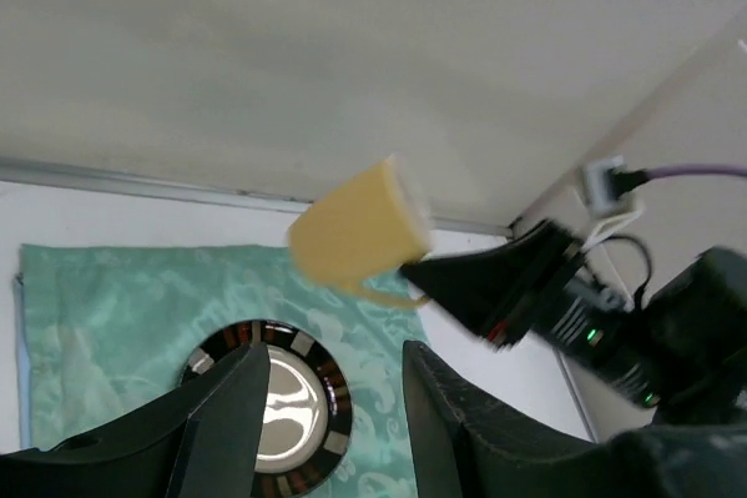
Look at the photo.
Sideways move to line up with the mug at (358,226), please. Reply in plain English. To be in line with the mug at (358,226), the fingertips should slide 12 mm right.
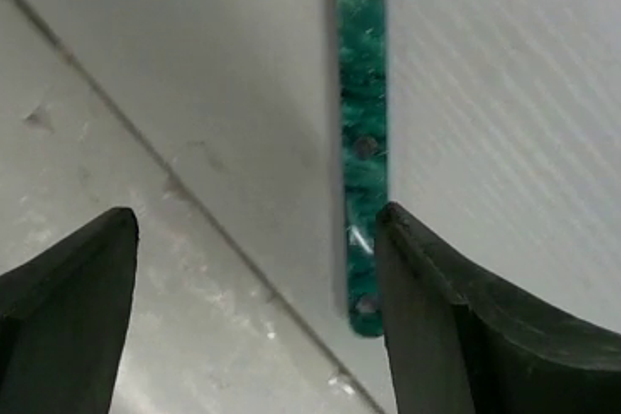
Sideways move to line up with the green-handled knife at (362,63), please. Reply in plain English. To be in line with the green-handled knife at (362,63), the fingertips should slide 27 mm right.
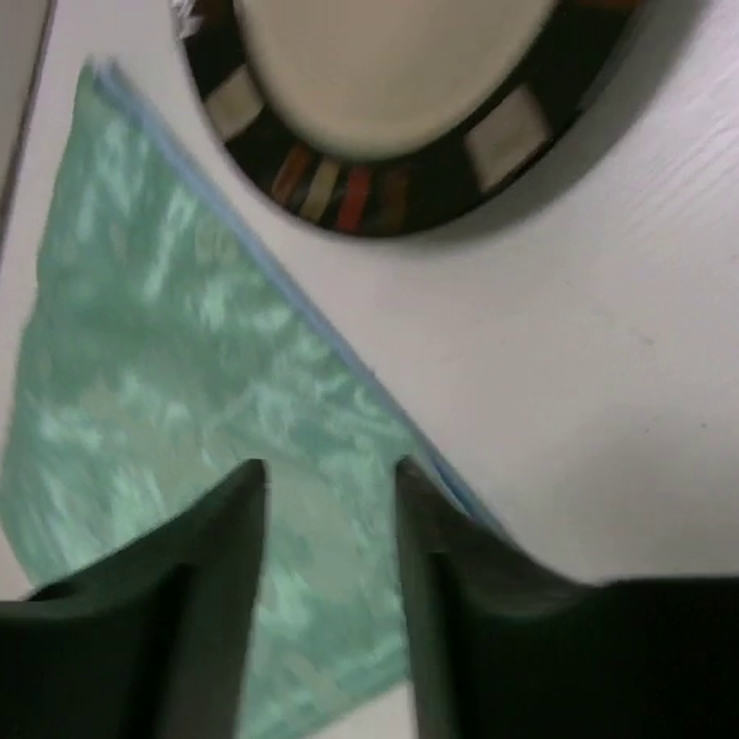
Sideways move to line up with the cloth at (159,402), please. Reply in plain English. To be in line with the cloth at (159,402), the fingertips should slide 116 mm left.
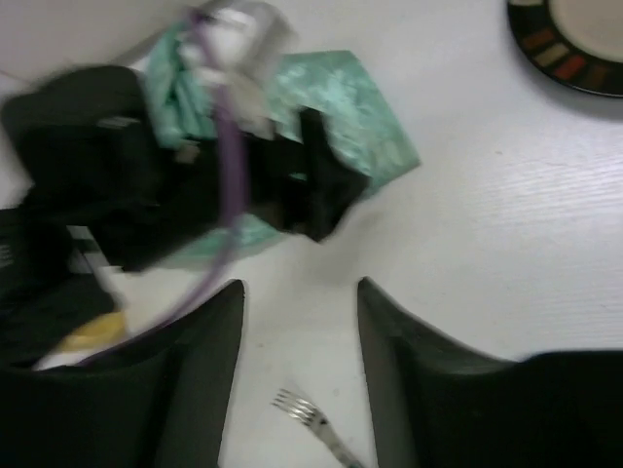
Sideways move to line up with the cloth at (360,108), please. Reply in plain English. To be in line with the cloth at (360,108), the fingertips should slide 57 mm right.
